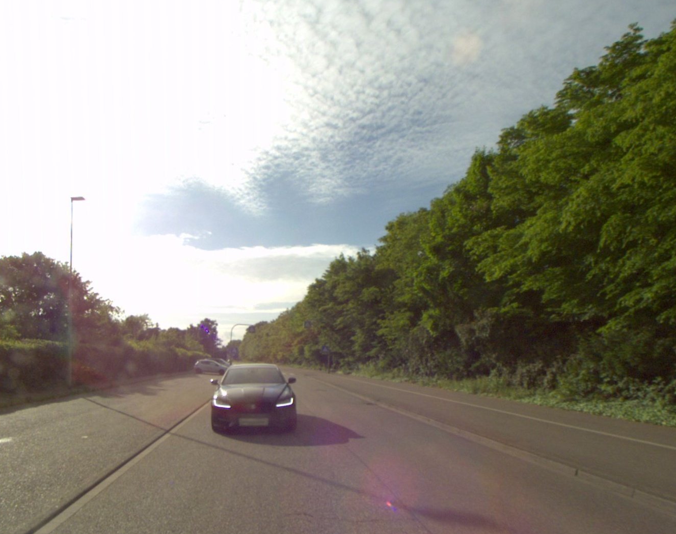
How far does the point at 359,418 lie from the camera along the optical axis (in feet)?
41.9

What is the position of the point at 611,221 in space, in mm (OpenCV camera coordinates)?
(6573, -922, 13722)

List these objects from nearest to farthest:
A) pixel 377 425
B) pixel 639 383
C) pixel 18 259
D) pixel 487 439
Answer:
pixel 487 439 → pixel 377 425 → pixel 639 383 → pixel 18 259

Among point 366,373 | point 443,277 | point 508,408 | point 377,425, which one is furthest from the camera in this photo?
point 366,373

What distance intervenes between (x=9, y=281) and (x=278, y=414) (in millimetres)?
30457

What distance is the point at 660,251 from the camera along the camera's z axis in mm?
12896

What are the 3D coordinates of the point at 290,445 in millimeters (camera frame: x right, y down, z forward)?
(-904, 3290, 8173)

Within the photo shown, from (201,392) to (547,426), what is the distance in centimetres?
1586

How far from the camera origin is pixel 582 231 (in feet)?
52.3

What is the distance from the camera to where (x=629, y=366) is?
13.9 metres

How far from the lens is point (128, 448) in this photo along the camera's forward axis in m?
7.65

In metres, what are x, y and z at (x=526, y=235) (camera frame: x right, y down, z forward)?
(5.74, -0.79, 16.81)

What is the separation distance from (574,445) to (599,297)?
26.2ft

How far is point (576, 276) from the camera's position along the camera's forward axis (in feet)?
55.1

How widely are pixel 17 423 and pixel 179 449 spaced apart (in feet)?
16.9

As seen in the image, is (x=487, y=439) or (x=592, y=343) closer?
(x=487, y=439)

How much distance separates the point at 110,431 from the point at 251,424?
3488 millimetres

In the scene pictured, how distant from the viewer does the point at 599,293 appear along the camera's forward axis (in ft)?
52.9

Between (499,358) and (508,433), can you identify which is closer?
(508,433)

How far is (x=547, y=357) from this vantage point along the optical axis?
1866cm

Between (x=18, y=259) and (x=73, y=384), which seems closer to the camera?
(x=73, y=384)

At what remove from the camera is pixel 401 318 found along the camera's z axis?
3655 cm

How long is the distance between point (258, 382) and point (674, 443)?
8895 mm
